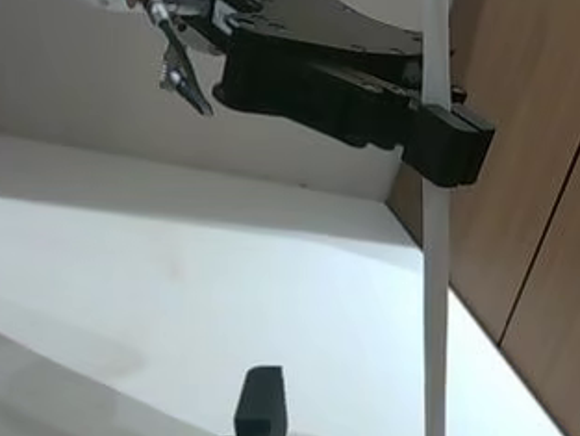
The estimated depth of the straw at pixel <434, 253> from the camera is 9 inches.
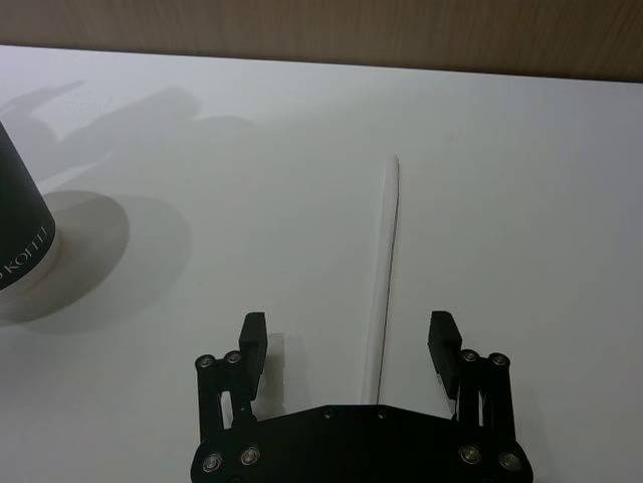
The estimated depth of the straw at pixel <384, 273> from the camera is 9 inches.
